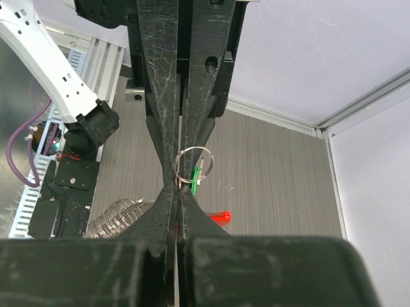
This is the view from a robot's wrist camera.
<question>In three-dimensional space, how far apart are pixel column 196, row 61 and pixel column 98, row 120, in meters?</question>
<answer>0.377</answer>
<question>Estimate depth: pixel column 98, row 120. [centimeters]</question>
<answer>48.1</answer>
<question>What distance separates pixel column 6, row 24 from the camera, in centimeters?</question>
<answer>35.9</answer>
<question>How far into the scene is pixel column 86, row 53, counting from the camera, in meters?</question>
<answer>0.683</answer>
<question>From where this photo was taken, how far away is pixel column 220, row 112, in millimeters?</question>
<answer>216</answer>
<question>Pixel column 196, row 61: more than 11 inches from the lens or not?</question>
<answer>Nope.</answer>
